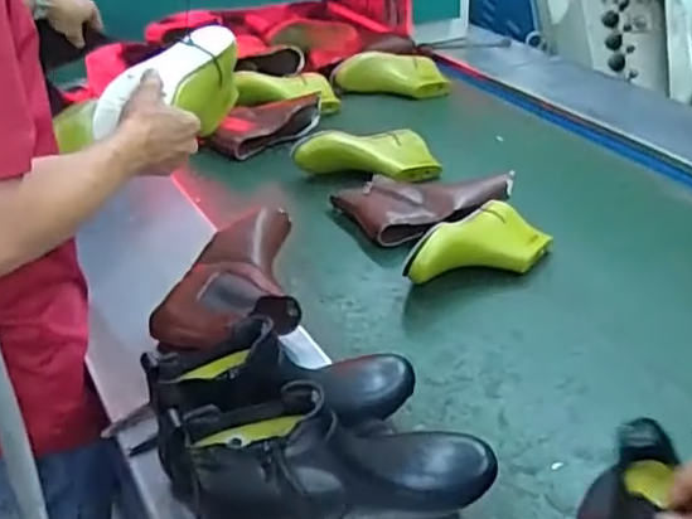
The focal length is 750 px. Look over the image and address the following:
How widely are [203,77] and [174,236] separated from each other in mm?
282

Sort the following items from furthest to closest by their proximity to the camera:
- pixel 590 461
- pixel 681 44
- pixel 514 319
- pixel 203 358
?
pixel 681 44
pixel 514 319
pixel 590 461
pixel 203 358

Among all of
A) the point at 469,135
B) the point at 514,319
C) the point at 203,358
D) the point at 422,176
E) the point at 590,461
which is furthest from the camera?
the point at 469,135

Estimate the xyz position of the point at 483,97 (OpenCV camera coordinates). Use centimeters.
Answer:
(28.3, -33.4, 154.7)

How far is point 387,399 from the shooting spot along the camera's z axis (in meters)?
0.69

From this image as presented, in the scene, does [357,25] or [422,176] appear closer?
[422,176]

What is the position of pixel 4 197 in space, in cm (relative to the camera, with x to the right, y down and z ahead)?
(-25.7, -4.7, 56.6)

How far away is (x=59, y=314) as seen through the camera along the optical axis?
0.77 meters

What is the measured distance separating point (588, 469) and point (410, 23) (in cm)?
130.8

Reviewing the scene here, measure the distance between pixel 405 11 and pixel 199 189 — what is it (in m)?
0.84

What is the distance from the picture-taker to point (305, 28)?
5.799ft

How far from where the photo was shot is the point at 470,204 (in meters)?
1.08

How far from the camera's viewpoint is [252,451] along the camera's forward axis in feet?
1.80

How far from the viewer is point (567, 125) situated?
4.768 feet

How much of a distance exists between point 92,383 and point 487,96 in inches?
40.83

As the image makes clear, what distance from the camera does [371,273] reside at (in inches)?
39.87

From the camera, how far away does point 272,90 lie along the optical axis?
1.51 metres

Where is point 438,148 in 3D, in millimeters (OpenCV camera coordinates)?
(174, -210, 1416)

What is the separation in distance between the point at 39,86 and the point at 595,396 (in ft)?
2.13

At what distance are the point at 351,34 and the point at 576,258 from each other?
99.4 cm

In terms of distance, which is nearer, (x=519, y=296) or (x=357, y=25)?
(x=519, y=296)

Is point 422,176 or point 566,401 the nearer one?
point 566,401

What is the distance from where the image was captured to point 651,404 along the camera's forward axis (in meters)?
0.79
